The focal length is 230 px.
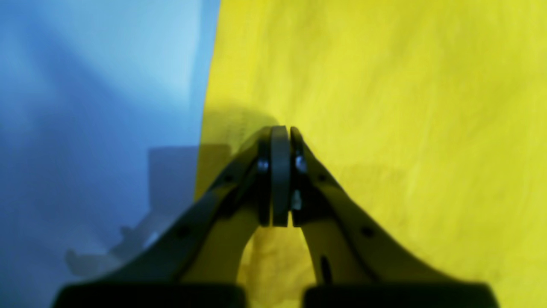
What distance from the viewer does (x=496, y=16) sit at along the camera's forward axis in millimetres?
128

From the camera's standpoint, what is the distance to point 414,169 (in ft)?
0.477

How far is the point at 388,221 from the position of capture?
0.152 metres

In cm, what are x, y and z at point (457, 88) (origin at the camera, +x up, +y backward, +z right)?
(4.0, -13.6, 10.6)

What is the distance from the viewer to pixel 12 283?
0.152 meters

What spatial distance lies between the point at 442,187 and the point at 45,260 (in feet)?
0.855

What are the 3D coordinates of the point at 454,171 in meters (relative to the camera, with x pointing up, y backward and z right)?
(-0.009, -0.145, 0.111)

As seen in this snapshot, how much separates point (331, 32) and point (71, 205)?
0.612 feet

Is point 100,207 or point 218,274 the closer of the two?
point 218,274

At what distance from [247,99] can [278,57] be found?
1.15 inches

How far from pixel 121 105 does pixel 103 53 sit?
0.029m

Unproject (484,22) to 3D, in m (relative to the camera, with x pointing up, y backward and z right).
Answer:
(0.076, -0.129, 0.117)

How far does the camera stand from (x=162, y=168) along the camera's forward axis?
133 millimetres

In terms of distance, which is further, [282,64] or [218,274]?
[282,64]

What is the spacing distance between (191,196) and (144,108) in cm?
5.6

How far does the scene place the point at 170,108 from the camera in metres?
0.127

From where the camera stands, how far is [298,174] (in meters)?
0.093

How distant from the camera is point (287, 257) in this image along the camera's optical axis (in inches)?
5.77

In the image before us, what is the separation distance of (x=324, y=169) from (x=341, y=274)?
0.038 meters

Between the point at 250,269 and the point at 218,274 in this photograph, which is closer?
the point at 218,274

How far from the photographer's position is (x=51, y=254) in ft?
0.482
